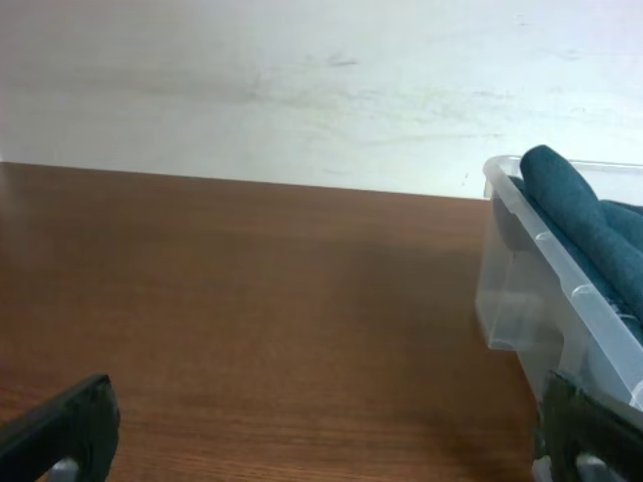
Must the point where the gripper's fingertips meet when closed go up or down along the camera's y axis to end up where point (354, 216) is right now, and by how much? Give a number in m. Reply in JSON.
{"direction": "up", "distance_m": 0.066}

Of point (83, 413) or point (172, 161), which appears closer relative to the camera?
point (83, 413)

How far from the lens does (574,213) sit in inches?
9.68

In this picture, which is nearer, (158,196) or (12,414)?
(12,414)

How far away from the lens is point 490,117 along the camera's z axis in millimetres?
565

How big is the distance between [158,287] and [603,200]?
403mm

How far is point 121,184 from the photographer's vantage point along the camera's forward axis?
24.06 inches

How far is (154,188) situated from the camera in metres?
0.607

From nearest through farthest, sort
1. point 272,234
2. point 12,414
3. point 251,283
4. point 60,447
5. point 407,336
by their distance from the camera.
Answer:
point 60,447
point 12,414
point 407,336
point 251,283
point 272,234

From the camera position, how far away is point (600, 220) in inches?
9.30

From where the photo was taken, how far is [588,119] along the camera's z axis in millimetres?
554

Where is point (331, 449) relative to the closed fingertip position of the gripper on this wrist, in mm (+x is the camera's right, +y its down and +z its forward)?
(5, 98, 178)

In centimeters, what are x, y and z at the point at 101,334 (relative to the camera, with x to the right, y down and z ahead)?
(-17.8, 7.5, 35.4)

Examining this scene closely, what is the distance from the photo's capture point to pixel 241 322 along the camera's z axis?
1.226 ft

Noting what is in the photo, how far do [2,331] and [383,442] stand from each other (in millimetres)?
311

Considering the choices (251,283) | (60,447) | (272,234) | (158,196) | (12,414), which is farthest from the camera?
(158,196)

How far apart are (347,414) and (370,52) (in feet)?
1.427

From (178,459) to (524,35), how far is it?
1.853 ft

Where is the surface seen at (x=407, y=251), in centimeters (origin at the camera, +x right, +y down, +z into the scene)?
(9.8, 1.1, 48.9)

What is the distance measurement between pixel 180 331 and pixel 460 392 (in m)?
0.226

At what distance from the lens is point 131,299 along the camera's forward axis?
1.295ft

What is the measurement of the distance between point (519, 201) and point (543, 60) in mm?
342

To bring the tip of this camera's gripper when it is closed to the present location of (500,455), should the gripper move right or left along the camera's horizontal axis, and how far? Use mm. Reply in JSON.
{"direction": "right", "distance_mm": 113}

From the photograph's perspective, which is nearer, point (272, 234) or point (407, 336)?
point (407, 336)

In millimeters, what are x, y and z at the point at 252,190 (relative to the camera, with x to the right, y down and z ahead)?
(-96, -70, 613)

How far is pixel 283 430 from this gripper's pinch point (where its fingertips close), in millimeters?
210

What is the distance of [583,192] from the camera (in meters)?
0.256
